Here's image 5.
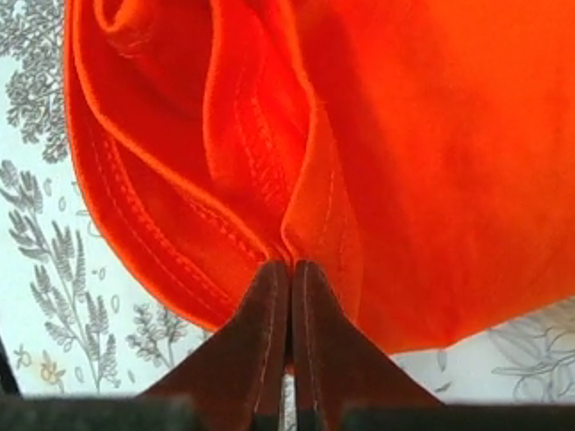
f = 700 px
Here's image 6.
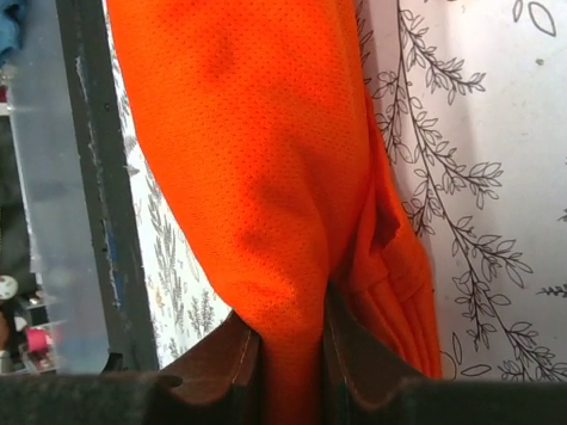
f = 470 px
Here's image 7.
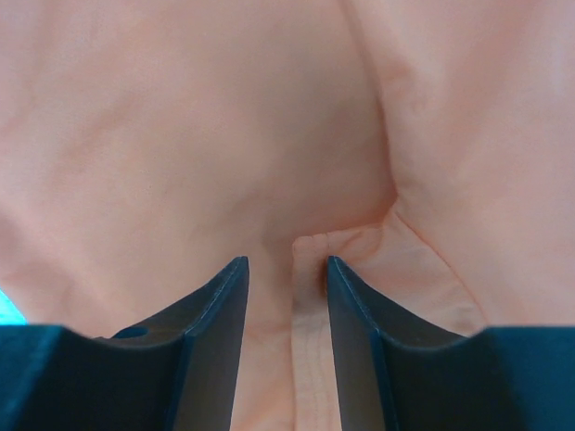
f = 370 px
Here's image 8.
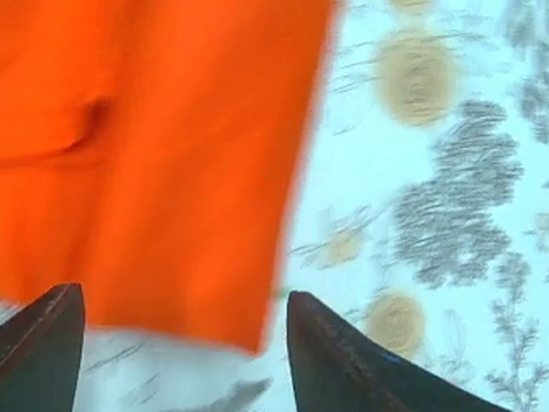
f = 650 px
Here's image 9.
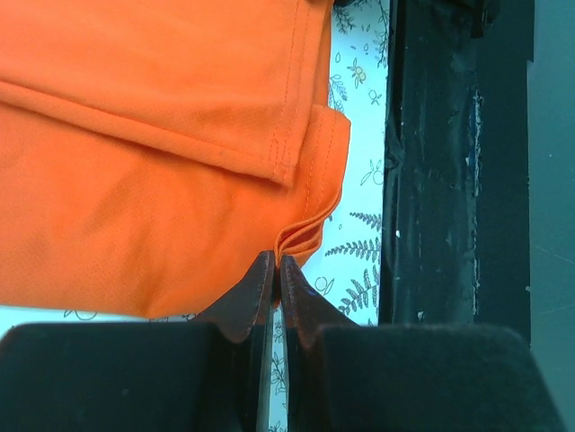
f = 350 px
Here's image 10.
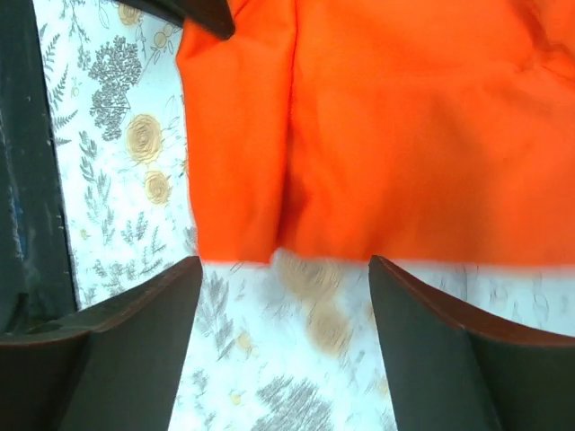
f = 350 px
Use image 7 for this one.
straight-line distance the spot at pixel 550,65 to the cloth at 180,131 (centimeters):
15
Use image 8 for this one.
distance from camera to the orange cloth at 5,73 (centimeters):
21
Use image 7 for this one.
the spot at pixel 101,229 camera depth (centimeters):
18
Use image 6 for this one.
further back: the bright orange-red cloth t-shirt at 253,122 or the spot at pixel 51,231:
spot at pixel 51,231
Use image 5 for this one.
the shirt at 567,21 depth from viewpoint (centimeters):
19
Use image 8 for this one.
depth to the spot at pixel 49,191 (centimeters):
22
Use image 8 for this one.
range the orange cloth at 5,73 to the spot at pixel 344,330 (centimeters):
15
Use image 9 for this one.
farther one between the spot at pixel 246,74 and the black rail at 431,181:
black rail at 431,181
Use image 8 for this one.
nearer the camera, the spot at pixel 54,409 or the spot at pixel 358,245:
spot at pixel 54,409
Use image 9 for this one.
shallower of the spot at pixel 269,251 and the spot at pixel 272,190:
spot at pixel 269,251
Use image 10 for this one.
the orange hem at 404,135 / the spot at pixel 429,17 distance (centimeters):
6
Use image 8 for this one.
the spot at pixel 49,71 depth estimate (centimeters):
21
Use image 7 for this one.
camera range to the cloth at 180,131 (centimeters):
16
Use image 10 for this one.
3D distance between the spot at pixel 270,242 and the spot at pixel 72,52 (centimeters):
26
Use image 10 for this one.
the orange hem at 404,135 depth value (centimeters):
20
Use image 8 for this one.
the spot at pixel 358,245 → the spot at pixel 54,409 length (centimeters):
17
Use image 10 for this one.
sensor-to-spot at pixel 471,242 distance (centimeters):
19
